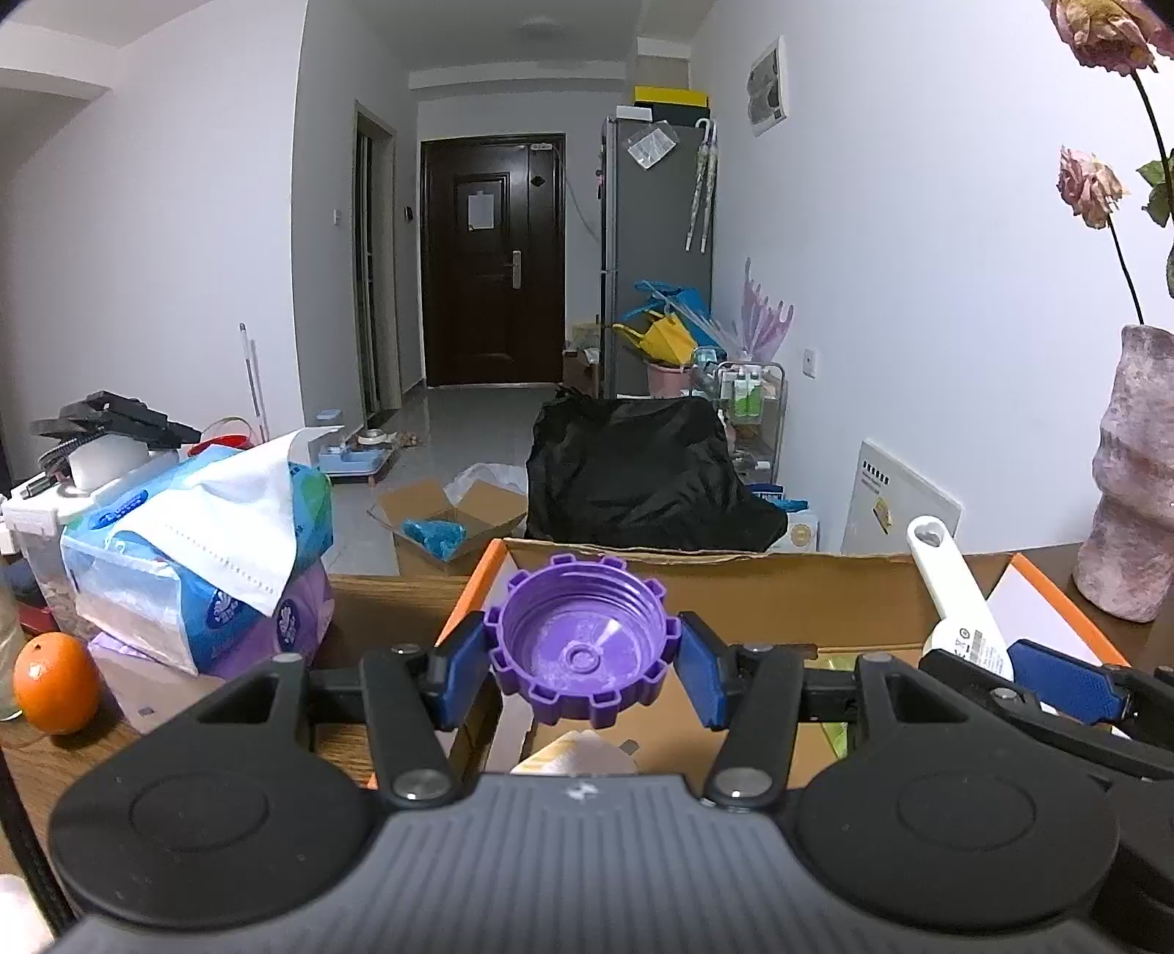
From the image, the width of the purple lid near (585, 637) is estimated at 4.8 centimetres.
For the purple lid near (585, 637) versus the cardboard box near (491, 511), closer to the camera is the purple lid.
